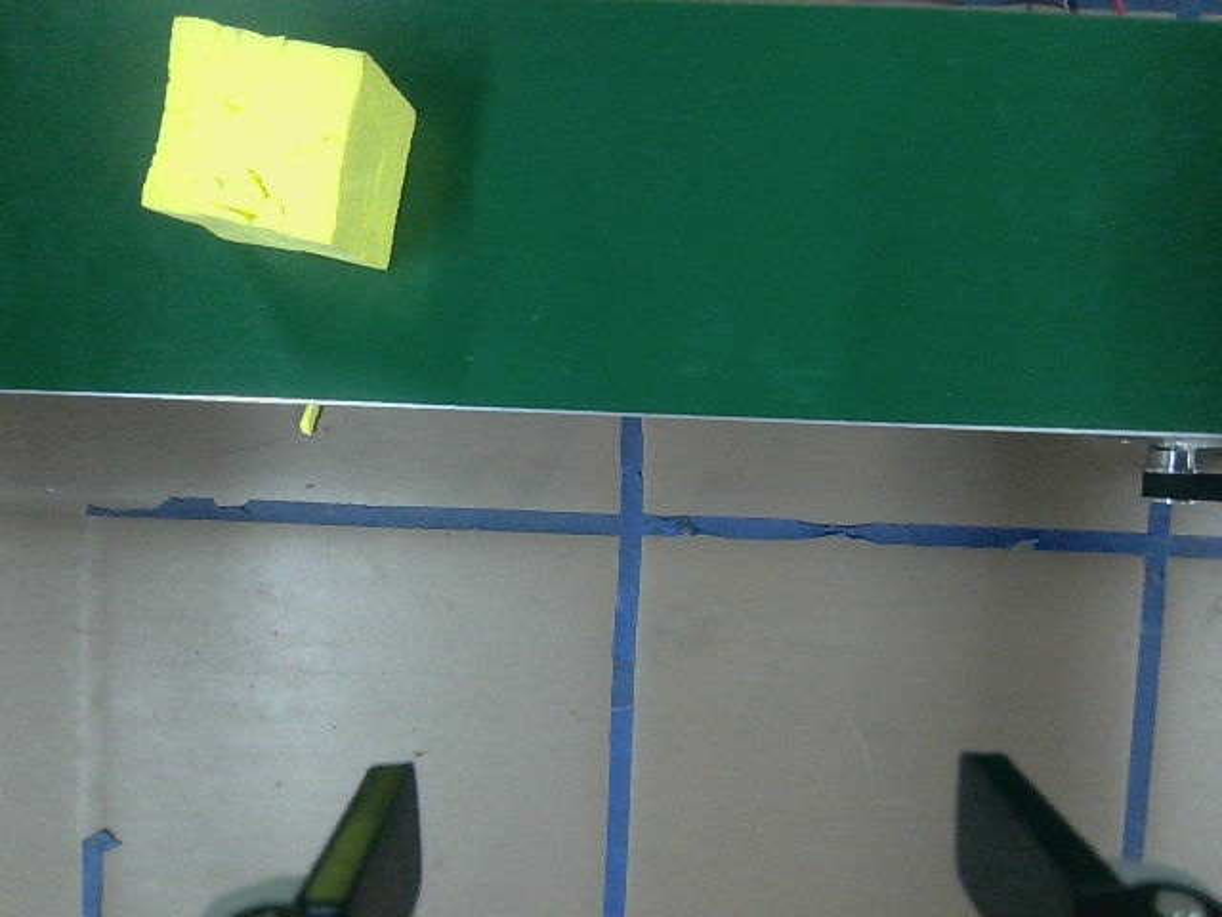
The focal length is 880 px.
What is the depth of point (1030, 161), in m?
0.32
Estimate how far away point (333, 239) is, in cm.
27.9
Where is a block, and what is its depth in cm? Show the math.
Pixel: (281, 142)
Edge pixels: (160, 119), (406, 166)
Apparent size = √((406 - 160)² + (166 - 119)²) = 250 px
True size ≈ 7.8 cm
Depth = focal length × true size / apparent size = 880 × 7.8 / 250 = 27.5 cm
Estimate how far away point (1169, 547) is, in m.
0.40
